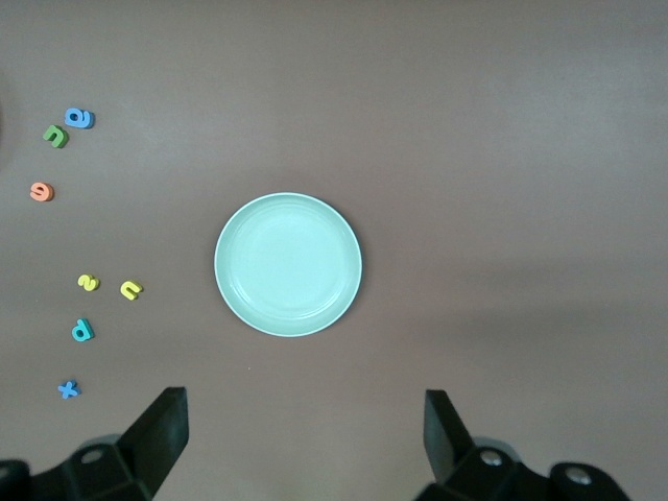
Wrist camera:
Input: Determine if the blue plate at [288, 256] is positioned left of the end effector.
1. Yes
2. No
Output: 1
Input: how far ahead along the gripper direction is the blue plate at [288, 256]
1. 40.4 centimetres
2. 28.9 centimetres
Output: 1
